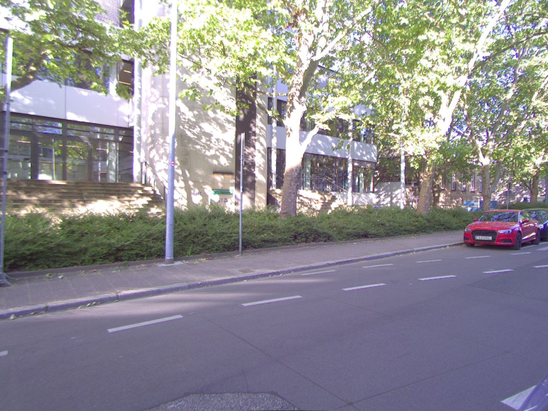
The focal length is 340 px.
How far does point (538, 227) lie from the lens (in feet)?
43.4

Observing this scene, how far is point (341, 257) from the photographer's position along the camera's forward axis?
9.28m

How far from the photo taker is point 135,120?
16.4 m

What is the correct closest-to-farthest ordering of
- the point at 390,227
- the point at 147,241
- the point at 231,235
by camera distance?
the point at 147,241, the point at 231,235, the point at 390,227

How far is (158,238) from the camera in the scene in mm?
8585

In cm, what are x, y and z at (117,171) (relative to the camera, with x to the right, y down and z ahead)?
(-919, -193, 2044)

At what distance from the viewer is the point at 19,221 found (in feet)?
24.0

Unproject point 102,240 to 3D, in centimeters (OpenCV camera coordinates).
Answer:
(-375, 73, 760)

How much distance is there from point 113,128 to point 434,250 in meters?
18.2

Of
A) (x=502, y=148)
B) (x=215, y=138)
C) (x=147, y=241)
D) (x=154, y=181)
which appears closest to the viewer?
(x=147, y=241)

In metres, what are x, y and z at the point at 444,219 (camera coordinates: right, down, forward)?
(8.52, 0.66, 16.70)

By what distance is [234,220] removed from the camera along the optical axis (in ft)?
35.0

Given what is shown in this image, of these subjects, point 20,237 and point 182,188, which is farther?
point 182,188

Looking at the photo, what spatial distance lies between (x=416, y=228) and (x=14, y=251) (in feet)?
46.7

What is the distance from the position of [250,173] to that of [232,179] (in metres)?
1.24

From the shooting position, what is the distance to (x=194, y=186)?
17211 millimetres

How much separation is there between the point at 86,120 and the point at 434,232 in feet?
61.5

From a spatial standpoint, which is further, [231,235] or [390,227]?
[390,227]

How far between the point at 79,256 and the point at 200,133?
11009mm

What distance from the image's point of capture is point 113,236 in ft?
26.4

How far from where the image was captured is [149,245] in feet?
26.9

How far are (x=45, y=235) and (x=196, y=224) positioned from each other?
3.45 meters

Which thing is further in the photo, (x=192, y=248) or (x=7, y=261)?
(x=192, y=248)
